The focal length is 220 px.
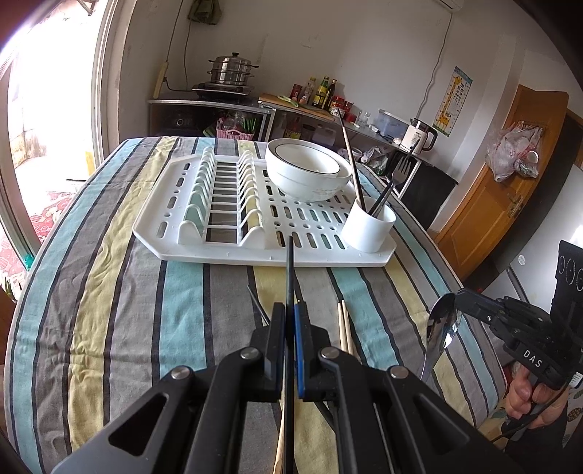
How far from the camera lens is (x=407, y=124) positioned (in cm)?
122.1

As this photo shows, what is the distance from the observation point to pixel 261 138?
3.773ft

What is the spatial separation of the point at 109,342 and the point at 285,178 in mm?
314

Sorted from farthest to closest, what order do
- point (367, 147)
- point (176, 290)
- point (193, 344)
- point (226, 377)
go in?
point (367, 147)
point (176, 290)
point (193, 344)
point (226, 377)

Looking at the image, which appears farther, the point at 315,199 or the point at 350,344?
the point at 315,199

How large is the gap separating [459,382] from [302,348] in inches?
11.98

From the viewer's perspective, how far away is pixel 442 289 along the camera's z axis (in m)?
0.335

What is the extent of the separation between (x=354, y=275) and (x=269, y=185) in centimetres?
22.2

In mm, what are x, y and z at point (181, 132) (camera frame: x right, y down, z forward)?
(-655, -725, 1129)

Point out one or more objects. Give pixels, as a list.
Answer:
- black chopstick (290, 270)
- shiny spoon (443, 328)

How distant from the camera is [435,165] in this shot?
5.434ft

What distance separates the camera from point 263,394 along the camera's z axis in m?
0.065

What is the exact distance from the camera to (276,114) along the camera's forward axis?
42.63 inches

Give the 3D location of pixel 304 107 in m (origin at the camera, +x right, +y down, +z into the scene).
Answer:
(0.095, -0.812, 1.086)

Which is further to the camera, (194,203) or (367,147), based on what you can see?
(367,147)

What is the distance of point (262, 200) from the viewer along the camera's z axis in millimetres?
356

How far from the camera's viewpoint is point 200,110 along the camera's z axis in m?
1.094

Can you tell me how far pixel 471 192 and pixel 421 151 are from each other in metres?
0.897
